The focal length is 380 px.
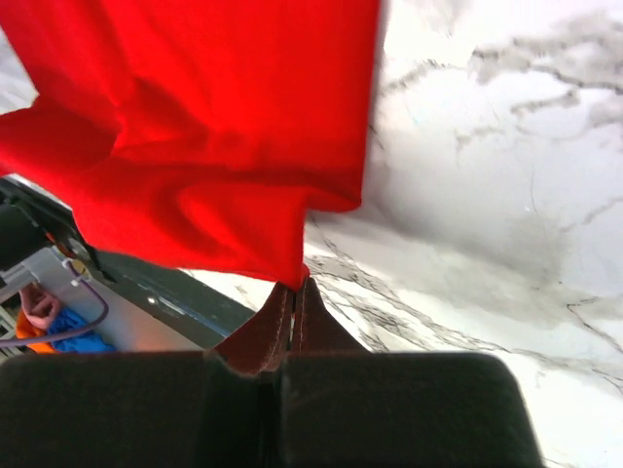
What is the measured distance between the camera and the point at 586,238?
4.65 inches

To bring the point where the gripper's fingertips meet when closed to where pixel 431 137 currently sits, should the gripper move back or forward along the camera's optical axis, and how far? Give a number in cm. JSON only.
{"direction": "back", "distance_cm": 2.3}

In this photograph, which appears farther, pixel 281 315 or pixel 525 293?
pixel 525 293

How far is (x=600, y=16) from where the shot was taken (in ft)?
0.282

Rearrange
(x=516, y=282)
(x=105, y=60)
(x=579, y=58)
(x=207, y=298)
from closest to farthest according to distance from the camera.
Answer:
(x=579, y=58) → (x=516, y=282) → (x=105, y=60) → (x=207, y=298)

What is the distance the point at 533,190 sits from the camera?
11.8cm

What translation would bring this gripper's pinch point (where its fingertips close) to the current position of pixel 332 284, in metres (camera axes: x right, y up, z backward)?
(0.016, -0.006, -0.059)

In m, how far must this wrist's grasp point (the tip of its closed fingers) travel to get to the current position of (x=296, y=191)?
0.037

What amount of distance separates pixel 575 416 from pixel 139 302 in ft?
1.333

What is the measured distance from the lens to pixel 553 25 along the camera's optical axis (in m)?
0.091

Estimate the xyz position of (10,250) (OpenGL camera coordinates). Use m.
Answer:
(-0.325, -0.015, -0.404)

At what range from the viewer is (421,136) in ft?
0.418

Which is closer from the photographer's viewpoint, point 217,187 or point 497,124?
point 497,124

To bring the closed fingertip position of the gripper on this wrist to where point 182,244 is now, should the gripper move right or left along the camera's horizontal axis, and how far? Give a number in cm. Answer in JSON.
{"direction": "left", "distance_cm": 4.5}

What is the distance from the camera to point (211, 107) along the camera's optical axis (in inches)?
6.19

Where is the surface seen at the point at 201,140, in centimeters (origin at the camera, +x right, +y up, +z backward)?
(-5.0, 4.2, -16.8)

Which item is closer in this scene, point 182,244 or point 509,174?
point 509,174

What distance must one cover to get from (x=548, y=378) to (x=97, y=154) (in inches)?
9.30

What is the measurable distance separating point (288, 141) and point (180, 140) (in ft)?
0.188

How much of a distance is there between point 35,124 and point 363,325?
0.219m

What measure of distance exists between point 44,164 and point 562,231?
0.748ft

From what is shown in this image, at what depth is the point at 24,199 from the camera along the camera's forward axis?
0.415 m

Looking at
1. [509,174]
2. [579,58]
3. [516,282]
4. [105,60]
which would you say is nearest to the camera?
[579,58]

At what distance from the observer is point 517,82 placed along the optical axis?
10.3 centimetres

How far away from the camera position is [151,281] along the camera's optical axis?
374mm

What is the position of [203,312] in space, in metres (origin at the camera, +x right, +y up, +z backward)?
(-0.100, -0.069, -0.346)

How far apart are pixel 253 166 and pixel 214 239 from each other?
36 mm
